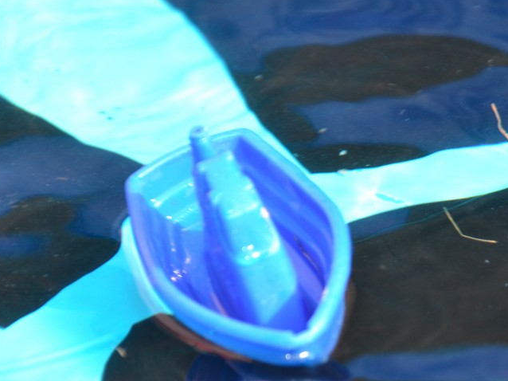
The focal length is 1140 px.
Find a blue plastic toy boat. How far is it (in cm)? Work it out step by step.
Pixel: (243, 248)
Edge pixels: (163, 158), (330, 351)
Size in the image = √((330 - 163)² + (351 - 158)²) = 255 px
True size ≈ 9.3 cm
Distance from the camera = focal length × true size / size in the image = 1140 × 9.3 / 255 = 41.6 cm
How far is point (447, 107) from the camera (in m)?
0.548
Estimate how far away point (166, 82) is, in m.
0.582
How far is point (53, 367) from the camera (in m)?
0.437
